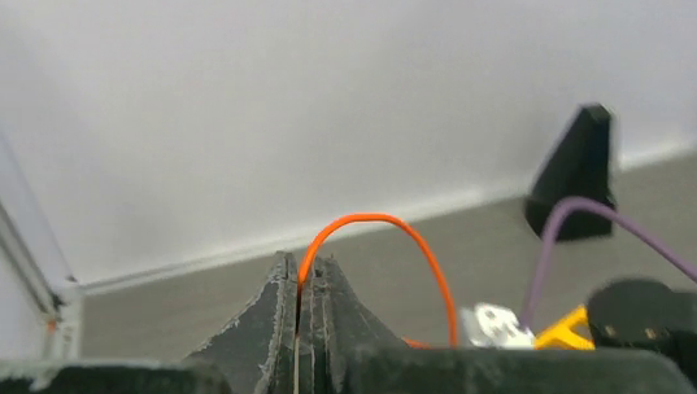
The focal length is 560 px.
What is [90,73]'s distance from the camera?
0.64m

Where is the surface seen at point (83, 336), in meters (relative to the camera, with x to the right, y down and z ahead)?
(-0.361, 0.190, 0.742)

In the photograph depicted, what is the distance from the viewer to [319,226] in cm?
88.7

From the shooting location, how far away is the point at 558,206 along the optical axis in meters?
0.81

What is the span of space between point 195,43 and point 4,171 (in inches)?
11.45

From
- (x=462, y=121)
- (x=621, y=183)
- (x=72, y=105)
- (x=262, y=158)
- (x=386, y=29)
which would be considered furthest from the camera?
(x=621, y=183)

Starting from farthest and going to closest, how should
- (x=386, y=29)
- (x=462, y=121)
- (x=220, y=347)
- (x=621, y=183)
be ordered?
1. (x=621, y=183)
2. (x=462, y=121)
3. (x=386, y=29)
4. (x=220, y=347)

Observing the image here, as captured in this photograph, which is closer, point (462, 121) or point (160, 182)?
point (160, 182)

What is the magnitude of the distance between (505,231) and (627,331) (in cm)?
51.8

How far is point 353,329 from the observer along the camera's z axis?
9.2 centimetres

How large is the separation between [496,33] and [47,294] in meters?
0.73

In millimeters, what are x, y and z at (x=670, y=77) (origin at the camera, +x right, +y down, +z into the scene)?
(503, -188, 902)

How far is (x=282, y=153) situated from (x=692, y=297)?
53.9cm

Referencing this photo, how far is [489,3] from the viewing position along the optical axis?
0.73 m

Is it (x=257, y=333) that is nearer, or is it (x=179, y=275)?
(x=257, y=333)

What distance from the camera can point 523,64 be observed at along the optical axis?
2.645 ft

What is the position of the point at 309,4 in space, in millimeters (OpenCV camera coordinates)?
(-47, -229, 663)

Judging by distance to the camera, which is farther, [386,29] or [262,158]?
[262,158]

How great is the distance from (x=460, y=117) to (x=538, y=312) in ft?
0.97

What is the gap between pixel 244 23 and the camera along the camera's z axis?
0.66 metres

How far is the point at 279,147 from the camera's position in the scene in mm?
774

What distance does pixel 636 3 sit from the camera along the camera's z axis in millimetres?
796

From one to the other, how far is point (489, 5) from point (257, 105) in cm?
32.7
